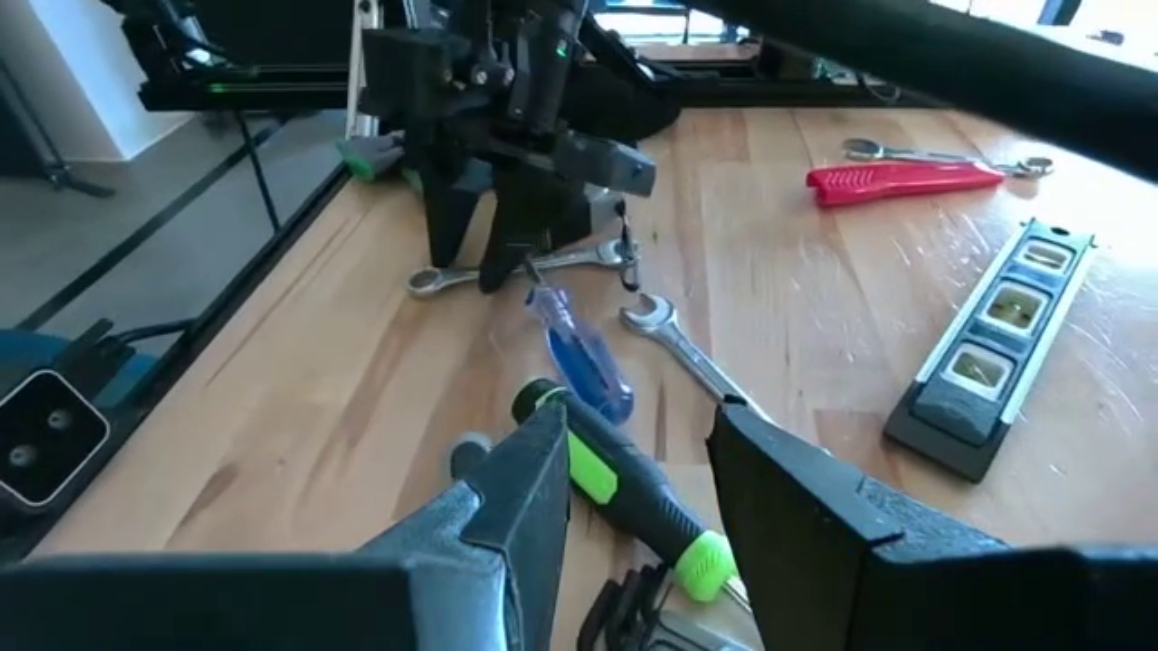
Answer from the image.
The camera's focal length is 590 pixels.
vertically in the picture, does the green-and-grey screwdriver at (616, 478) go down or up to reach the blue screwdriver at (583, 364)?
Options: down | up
up
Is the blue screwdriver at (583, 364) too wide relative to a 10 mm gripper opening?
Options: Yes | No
Yes
